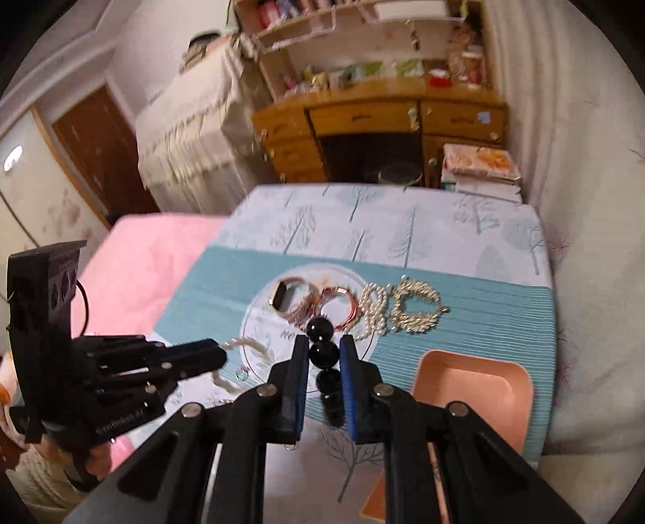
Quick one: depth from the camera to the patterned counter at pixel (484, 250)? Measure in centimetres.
31.4

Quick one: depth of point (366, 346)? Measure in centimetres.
28.3

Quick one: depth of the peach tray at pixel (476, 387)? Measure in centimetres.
20.5

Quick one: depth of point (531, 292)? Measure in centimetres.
24.8

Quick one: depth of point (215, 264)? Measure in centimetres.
47.7

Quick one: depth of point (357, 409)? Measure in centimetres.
6.7

